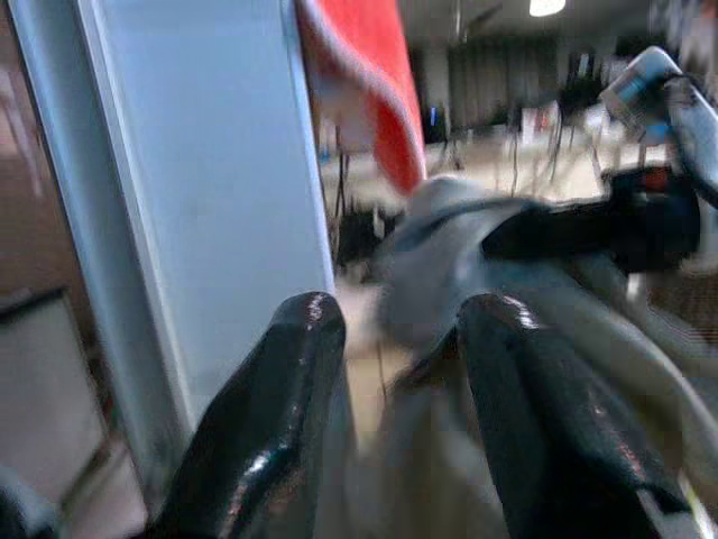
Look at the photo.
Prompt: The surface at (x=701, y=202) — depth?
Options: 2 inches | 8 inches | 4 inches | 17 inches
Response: 8 inches

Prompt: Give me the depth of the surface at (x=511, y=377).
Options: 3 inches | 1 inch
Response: 3 inches

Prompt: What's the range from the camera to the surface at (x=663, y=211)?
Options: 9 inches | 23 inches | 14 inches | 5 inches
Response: 9 inches

